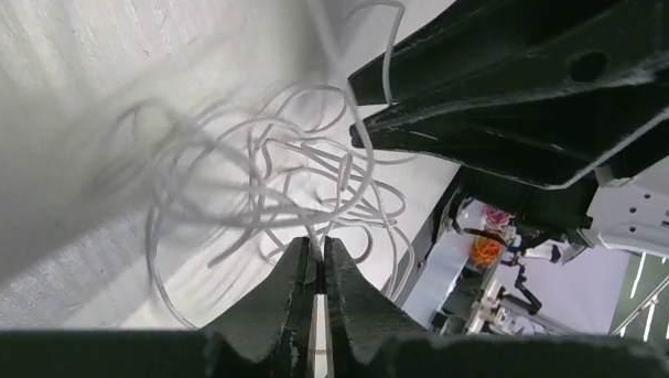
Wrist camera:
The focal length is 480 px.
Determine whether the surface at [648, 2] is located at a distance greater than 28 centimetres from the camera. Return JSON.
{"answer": false}
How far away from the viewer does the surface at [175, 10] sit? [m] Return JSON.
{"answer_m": 0.106}
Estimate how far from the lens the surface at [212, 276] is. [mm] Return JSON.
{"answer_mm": 165}
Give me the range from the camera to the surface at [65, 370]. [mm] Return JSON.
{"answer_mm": 31}
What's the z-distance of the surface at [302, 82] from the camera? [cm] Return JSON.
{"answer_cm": 16.5}
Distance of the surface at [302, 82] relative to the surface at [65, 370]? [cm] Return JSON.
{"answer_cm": 14.3}
